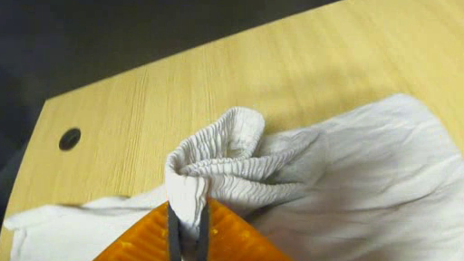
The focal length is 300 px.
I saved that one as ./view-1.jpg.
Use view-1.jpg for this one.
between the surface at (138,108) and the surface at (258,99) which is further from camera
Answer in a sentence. The more distant is the surface at (138,108).
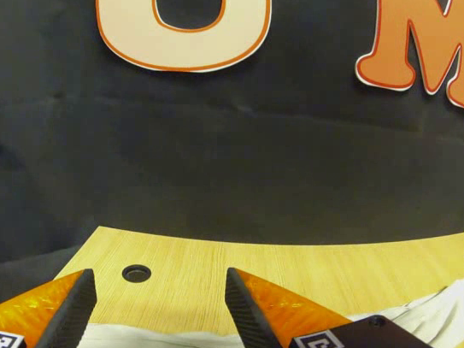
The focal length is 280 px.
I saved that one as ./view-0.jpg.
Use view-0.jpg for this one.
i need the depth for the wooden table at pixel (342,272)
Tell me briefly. 530 mm, roughly.
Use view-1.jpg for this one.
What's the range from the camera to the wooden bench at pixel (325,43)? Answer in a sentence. It's 282 mm away.
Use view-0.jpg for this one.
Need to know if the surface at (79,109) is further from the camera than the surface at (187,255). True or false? False
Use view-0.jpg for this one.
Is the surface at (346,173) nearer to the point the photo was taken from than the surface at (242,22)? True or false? False
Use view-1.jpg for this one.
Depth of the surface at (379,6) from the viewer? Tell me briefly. 278 mm from the camera.
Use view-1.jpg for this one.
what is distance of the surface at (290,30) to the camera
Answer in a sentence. The camera is 308 mm from the surface at (290,30).
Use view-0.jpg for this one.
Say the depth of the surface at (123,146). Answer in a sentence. Its depth is about 461 mm.
